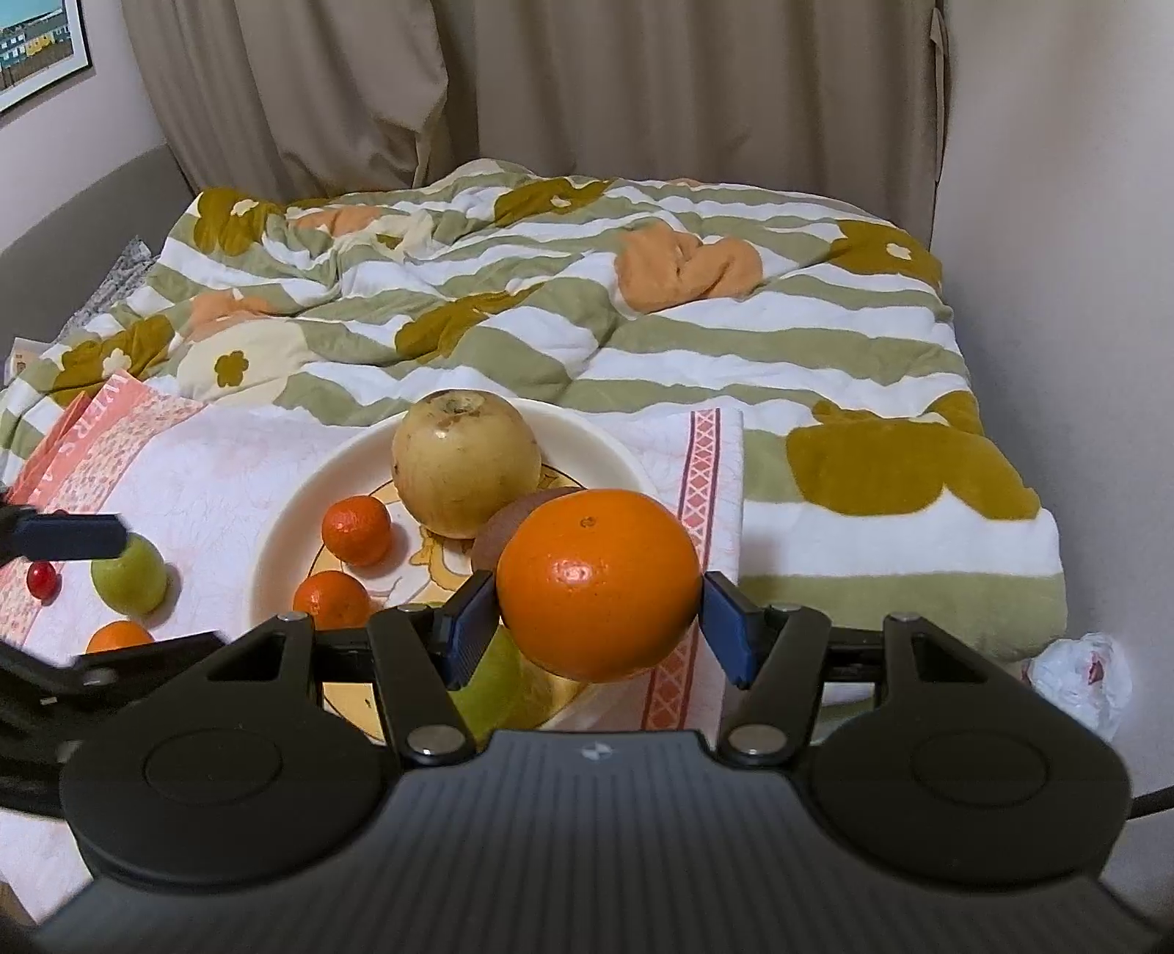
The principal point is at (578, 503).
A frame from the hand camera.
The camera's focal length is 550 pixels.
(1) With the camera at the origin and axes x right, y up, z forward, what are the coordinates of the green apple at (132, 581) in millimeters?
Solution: -261, -74, 221
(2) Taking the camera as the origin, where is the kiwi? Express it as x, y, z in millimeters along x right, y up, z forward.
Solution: -40, -30, 219
